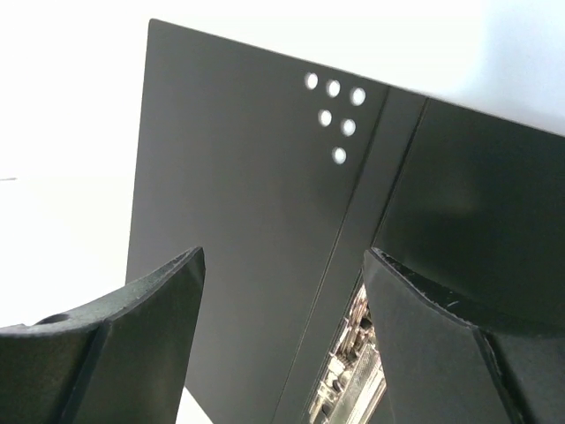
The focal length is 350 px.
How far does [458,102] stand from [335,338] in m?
0.129

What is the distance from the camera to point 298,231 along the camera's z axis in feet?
0.639

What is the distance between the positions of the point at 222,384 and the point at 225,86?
230mm

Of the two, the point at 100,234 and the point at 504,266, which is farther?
the point at 100,234

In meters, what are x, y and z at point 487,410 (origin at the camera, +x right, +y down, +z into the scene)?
(0.037, 0.036, 0.063)

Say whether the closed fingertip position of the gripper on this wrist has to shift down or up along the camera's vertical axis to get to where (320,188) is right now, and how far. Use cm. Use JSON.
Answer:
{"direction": "up", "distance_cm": 3.0}

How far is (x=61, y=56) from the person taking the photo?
0.390m

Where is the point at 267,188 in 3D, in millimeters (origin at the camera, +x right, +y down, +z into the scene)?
(-11, -15, 207)

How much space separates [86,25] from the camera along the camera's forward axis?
351 millimetres

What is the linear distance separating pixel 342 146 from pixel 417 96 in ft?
0.130

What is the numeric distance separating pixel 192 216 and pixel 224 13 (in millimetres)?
145

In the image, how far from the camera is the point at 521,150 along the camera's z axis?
4.46 inches

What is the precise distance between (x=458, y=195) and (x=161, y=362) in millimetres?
117

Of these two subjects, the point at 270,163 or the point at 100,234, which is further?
the point at 100,234

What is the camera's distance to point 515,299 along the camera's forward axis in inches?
4.77

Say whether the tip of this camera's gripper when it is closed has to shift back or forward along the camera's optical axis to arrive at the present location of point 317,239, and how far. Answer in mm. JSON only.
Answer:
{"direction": "forward", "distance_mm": 36}

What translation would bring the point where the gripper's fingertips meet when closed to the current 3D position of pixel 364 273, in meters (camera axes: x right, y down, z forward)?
(0.036, 0.009, 0.004)

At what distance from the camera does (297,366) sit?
210 millimetres

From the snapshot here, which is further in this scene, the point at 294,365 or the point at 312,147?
the point at 294,365

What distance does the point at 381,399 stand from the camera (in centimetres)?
16.8

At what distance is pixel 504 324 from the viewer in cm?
6.7

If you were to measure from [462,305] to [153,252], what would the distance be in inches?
11.95

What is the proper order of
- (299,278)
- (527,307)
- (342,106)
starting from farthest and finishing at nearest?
1. (299,278)
2. (342,106)
3. (527,307)

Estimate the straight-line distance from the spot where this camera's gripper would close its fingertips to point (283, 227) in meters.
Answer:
0.054

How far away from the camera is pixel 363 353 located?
17.1 centimetres

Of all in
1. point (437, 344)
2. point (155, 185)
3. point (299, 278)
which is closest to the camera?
point (437, 344)

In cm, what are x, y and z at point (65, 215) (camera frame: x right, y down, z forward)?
(-36.0, 0.3, 55.8)
